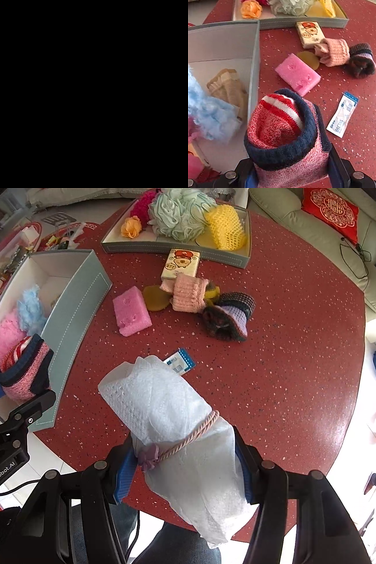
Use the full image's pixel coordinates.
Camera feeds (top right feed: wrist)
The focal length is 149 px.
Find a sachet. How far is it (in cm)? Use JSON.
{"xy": [343, 118], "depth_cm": 26.9}
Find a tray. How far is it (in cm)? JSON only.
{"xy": [305, 23], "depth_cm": 30.8}
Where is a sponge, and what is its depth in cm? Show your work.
Position in the image: (297, 74)
Opposite edges: (288, 84), (307, 64)
Size in pixels = sqrt((307 - 288)**2 + (84 - 64)**2) = 28 px
Actual size ~ 4.9 cm
Depth = focal length * actual size / size in pixels = 149 * 4.9 / 28 = 26.1 cm
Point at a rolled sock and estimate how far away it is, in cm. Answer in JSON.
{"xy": [286, 134], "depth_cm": 8.8}
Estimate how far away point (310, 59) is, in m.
0.292
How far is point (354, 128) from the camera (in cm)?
26.9
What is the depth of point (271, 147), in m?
0.082
